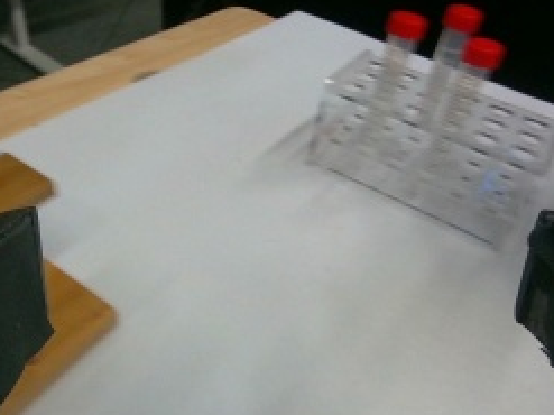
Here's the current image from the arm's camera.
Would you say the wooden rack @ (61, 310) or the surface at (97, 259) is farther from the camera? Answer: the surface at (97, 259)
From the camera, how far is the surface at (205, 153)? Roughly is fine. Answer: 389 millimeters
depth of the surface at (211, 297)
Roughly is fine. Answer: 285 millimeters
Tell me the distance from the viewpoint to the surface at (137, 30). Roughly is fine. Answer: 1947 millimeters
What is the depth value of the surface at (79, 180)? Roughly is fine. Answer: 341 millimeters
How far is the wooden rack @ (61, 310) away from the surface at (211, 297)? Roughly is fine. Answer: 84 millimeters
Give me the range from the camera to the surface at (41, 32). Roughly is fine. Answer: 1828 millimeters
